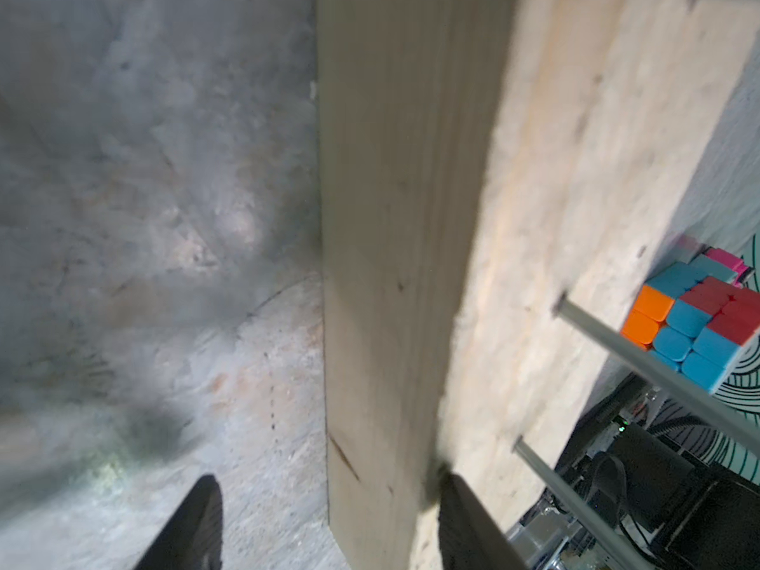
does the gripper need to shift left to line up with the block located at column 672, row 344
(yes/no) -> No
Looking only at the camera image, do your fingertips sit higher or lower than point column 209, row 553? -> Higher
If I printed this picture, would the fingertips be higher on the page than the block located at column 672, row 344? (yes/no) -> No
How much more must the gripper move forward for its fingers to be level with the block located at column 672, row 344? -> 14.8 cm
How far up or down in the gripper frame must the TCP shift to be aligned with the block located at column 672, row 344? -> Down: 8.1 cm
